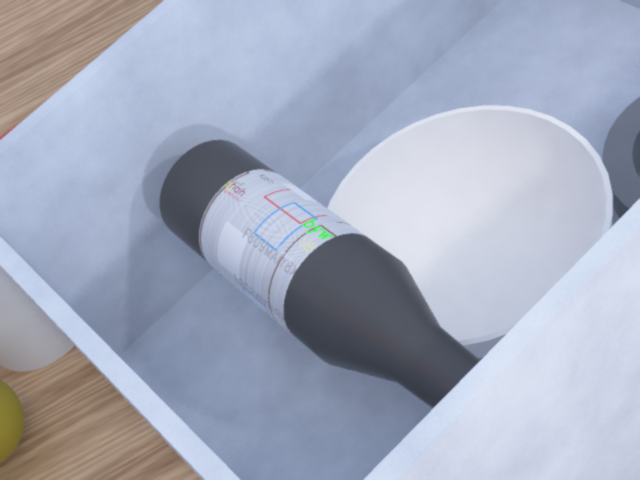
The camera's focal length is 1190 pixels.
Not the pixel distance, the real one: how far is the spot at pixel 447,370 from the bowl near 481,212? 191 mm
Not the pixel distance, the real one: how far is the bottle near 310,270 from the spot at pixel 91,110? 157 mm
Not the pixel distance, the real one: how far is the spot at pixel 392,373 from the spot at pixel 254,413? 150 mm
